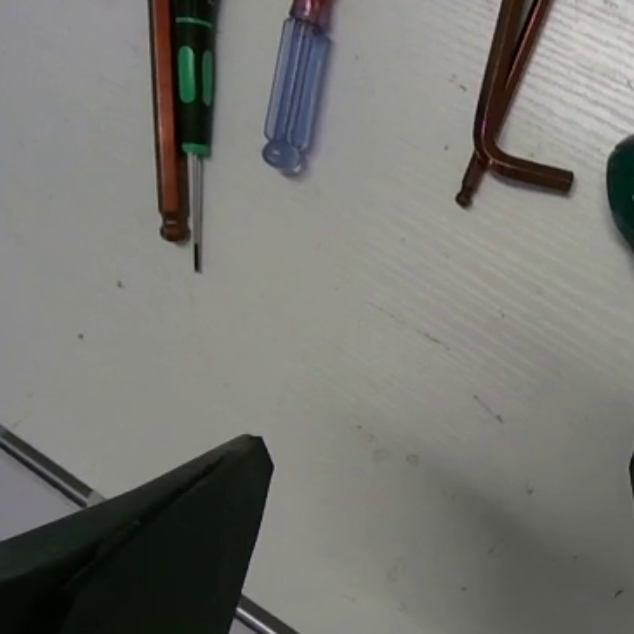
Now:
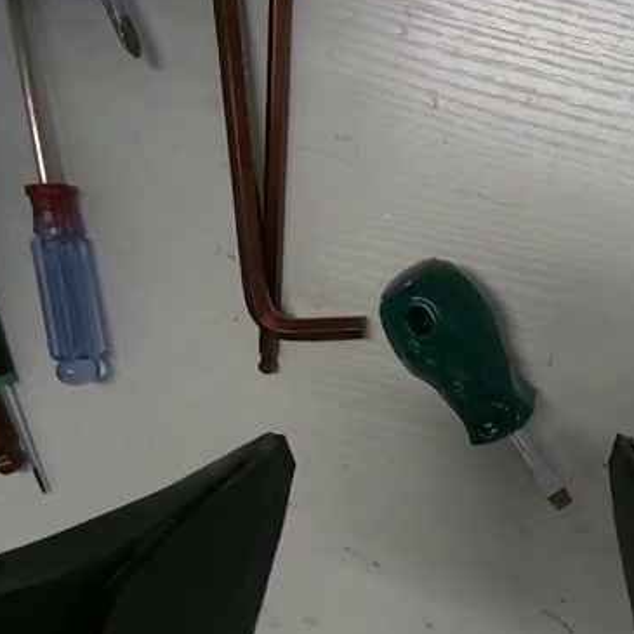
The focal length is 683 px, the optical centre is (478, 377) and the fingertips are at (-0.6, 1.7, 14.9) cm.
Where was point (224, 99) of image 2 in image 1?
out of view
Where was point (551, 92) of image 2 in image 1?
out of view
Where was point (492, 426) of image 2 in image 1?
out of view
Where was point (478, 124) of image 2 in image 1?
out of view
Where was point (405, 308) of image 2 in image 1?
out of view
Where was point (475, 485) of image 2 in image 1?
[622, 364]
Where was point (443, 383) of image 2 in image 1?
out of view
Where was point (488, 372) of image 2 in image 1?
out of view
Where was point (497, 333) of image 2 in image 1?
out of view
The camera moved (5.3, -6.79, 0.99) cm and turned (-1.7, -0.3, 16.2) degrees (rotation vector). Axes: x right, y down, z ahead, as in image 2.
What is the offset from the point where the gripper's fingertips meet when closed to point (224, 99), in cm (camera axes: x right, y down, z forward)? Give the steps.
In image 1: out of view, so can't triangulate
Depth by eye: about 22.0 cm
Right of the camera = (x - centre x) * depth / focal length = (224 - 478) * 22.0 / 683 = -8.2 cm
Down from the camera = (y - centre y) * depth / focal length = (99 - 377) * 22.0 / 683 = -9.0 cm
Offset = (right, down, depth) - fingertips = (-8.2, -9.0, 22.0) - (-0.6, 1.7, 14.9) = (-7.6, -10.7, 7.1) cm
Would closing now pinch that exact spot? no
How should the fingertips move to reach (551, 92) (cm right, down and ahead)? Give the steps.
In image 1: out of view, so can't triangulate
Depth by eye: about 20.9 cm
Right of the camera = (x - centre x) * depth / focal length = (551 - 478) * 20.9 / 683 = 2.2 cm
Down from the camera = (y - centre y) * depth / focal length = (92 - 377) * 20.9 / 683 = -8.7 cm
Offset = (right, down, depth) - fingertips = (2.2, -8.7, 20.9) - (-0.6, 1.7, 14.9) = (2.8, -10.4, 6.0) cm
Would closing now pinch that exact spot? no
